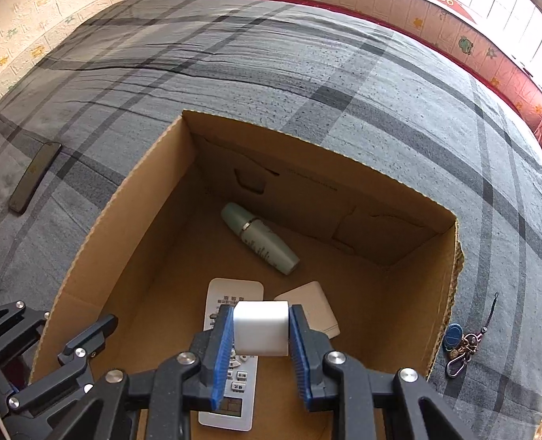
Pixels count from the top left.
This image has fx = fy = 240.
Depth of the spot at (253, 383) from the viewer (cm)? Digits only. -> 16.4
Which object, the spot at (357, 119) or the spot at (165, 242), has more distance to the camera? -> spot at (357, 119)
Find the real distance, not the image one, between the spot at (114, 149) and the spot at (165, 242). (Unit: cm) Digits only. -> 20.6
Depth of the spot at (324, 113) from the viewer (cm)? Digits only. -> 33.1
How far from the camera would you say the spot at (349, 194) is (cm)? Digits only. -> 16.9
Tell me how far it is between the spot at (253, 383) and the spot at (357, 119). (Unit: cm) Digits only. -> 36.2
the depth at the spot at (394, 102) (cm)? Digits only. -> 36.5
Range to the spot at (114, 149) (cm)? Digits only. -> 30.0
